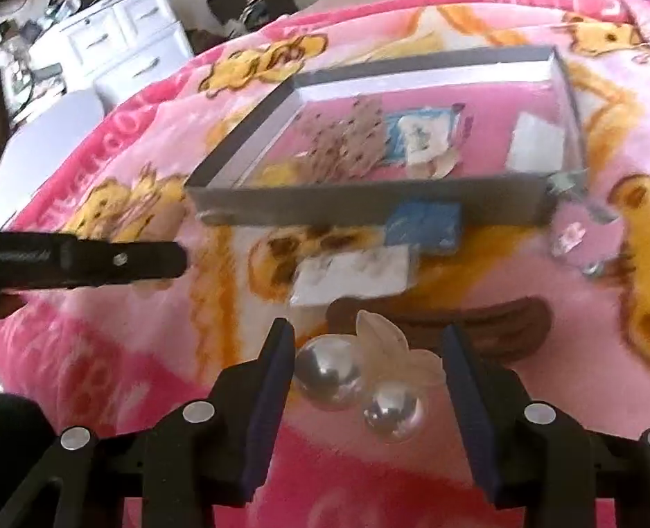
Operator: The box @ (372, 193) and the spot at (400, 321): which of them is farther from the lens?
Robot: The box @ (372, 193) is deeper.
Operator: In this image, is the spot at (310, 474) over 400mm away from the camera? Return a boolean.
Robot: False
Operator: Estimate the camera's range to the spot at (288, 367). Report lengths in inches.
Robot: About 4.3in from the camera.
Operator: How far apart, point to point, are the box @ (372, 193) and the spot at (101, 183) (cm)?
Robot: Around 43.3cm, point to point.
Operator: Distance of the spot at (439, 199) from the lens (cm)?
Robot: It's about 24.5cm away.
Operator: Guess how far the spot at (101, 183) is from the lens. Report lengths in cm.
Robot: Roughly 52.2cm from the viewpoint.
